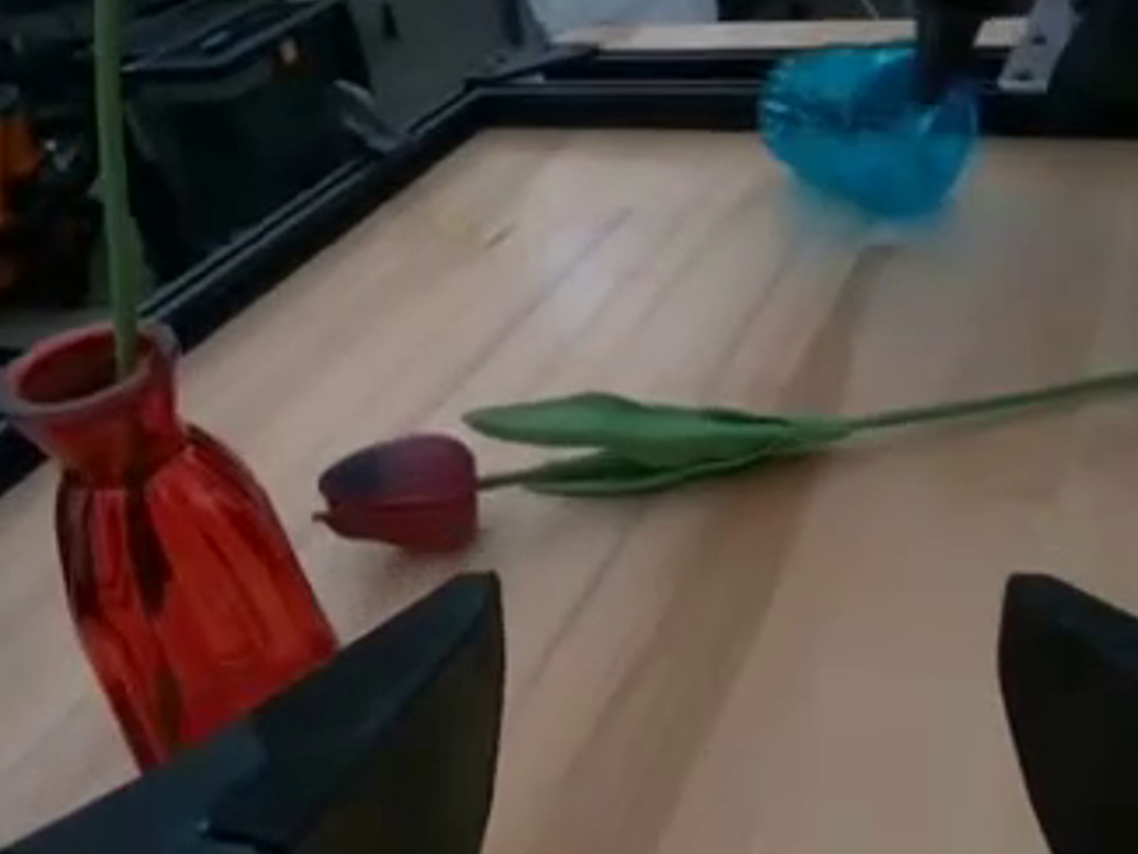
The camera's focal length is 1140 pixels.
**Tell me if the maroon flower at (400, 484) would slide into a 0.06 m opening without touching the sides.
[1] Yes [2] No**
1

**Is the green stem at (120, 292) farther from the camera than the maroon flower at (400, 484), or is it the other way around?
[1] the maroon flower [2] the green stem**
1

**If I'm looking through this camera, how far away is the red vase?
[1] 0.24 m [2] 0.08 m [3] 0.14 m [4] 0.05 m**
1

